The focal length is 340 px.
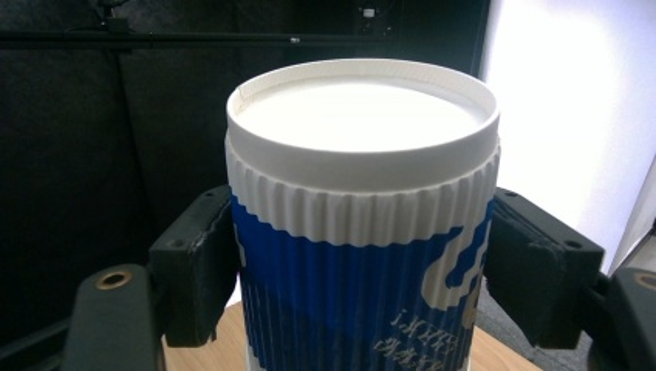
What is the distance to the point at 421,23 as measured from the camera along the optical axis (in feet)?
4.682

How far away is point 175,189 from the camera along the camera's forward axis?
116.8 cm

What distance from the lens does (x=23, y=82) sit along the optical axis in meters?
0.840

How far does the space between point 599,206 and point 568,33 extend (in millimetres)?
714

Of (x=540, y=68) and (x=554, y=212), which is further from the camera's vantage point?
(x=554, y=212)

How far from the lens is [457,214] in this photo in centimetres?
6.5

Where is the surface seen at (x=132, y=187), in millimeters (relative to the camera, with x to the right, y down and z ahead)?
(-629, 5, 1081)

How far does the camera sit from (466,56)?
4.607ft

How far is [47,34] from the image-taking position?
2.573ft

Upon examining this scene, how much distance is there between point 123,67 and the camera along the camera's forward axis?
3.151 ft

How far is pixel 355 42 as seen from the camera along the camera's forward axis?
123.0 cm

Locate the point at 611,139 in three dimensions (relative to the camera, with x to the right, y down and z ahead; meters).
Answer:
(1.105, -0.180, 1.290)

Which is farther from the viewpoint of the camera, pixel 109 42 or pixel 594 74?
pixel 594 74

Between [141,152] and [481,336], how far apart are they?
1.052 meters

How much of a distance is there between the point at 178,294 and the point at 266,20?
1291 millimetres

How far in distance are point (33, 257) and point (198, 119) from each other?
62.3 centimetres

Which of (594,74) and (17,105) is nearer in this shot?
(17,105)

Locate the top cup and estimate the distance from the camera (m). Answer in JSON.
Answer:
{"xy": [361, 232], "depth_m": 0.062}
